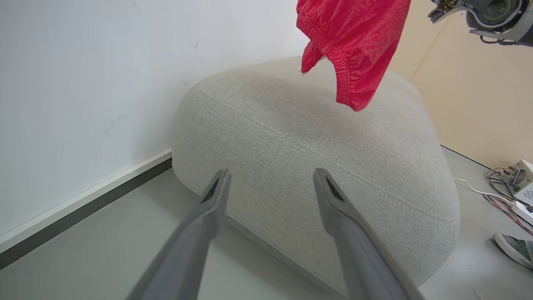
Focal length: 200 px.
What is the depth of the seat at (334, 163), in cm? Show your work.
True size ≈ 50.0 cm
Endpoints: (205, 78), (455, 244)
Size in the image = √((455 − 205)² + (244 − 78)²) = 300 px
Distance from the camera = focal length × true size / size in the image = 200 × 50.0 / 300 = 33.3 cm
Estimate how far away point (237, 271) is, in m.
0.45
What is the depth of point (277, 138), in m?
0.33
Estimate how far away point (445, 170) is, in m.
0.35
